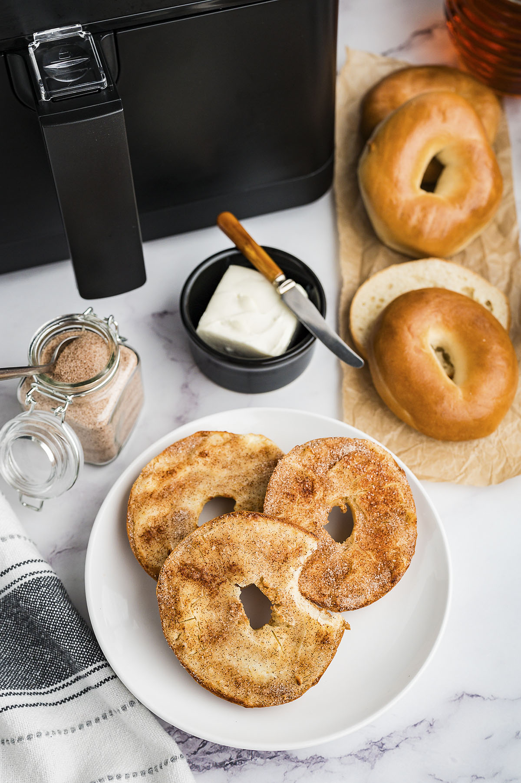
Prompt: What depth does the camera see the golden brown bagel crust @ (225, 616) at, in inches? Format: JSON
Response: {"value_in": 25.0}

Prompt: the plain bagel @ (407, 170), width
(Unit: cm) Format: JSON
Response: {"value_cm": 10.3}

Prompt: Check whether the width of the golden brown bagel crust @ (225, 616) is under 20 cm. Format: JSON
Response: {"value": true}

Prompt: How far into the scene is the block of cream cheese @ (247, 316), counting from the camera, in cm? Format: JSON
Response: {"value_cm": 72.3}

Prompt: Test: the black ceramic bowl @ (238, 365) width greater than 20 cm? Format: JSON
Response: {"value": false}

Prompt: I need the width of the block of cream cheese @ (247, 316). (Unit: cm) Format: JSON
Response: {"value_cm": 6.1}

